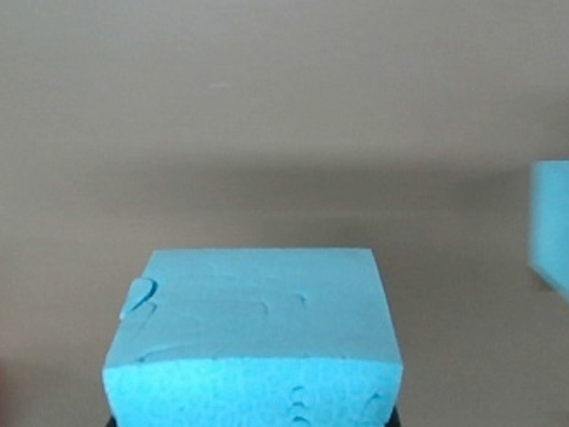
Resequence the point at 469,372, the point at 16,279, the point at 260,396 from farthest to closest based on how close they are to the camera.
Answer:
the point at 469,372 > the point at 16,279 > the point at 260,396

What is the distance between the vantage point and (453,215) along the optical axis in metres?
0.381

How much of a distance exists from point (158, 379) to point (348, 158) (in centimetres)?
25.5

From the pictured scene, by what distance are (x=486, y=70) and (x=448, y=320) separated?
148 millimetres

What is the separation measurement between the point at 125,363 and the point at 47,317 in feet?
0.923

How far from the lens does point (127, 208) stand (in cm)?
37.2

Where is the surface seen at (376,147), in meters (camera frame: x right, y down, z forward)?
(0.051, -0.037, 0.367)

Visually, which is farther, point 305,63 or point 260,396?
point 305,63

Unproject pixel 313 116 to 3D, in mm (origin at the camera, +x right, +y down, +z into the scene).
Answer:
(16, -53, 361)

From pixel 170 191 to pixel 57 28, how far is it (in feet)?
0.338

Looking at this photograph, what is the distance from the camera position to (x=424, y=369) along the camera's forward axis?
16.10 inches

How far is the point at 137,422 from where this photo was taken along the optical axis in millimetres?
137

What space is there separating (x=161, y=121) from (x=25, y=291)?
0.125 m

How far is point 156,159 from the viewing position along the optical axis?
364mm

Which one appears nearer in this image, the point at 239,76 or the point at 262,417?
the point at 262,417

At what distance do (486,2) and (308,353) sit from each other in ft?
0.913

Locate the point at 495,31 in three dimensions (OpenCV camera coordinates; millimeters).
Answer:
(113, -98, 351)

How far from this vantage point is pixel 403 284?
1.286 feet

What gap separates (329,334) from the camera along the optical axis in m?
0.136

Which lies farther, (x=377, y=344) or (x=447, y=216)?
(x=447, y=216)

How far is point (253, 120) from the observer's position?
1.182ft

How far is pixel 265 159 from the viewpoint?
367 millimetres

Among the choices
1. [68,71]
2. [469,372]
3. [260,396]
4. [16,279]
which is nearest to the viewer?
[260,396]
